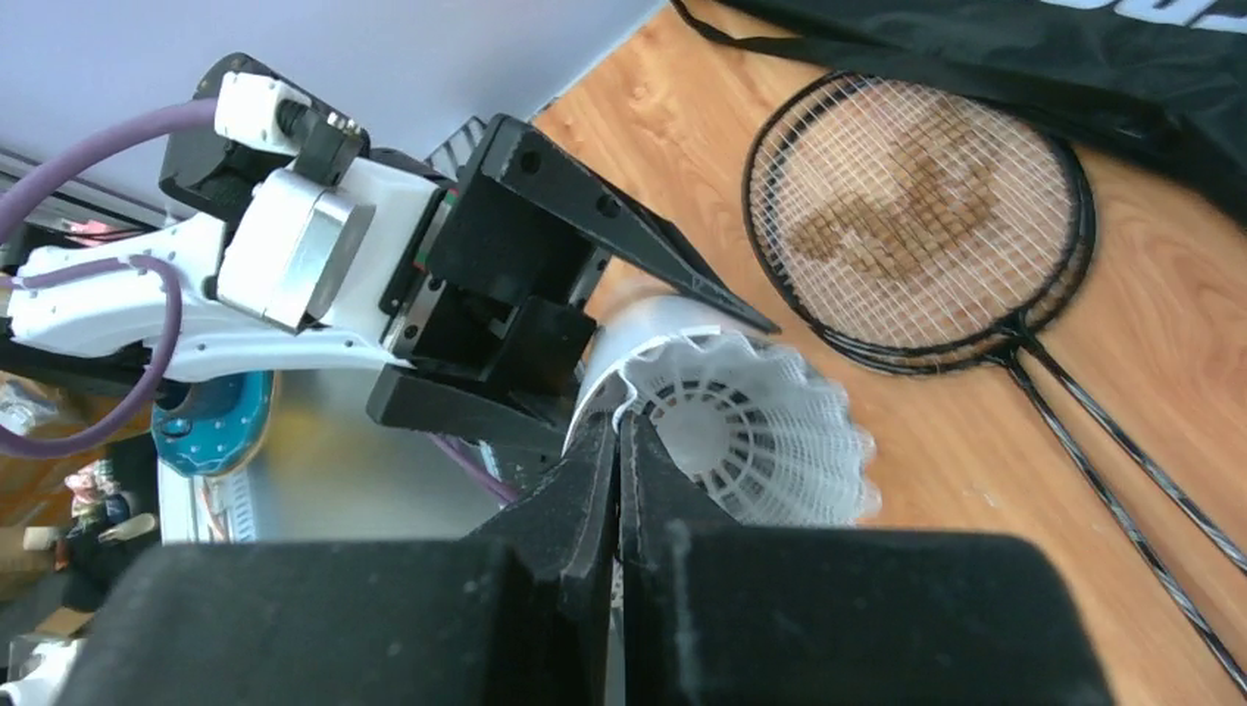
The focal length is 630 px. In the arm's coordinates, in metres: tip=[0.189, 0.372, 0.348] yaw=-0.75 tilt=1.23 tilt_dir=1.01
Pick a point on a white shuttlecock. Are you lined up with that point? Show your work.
White shuttlecock: pixel (741, 427)
Going straight down, the gripper lands at: (846, 506)
Offset right in the picture: about 0.026 m (as if seen from straight overhead; perspective puts the point's pixel left of the landing spot)
Offset up in the picture: about 0.002 m
Picture right, in the arm's axes = (cos(yaw), sin(yaw)) = (cos(-0.75), sin(-0.75)) = (0.732, -0.682)
Picture up, in the arm's axes = (-sin(yaw), cos(yaw)) = (0.682, 0.732)
Move = offset right * picture right + offset up * picture up = 0.026 * (0.732, -0.682) + 0.002 * (0.682, 0.732) = (0.020, -0.016) m
New position = tip + move = (0.189, 0.372) + (0.020, -0.016) = (0.209, 0.356) m
Length of the move = sqrt(0.020^2 + (-0.016)^2) = 0.026 m
Lined up (within 0.02 m)? 0.026 >= 0.02, so no
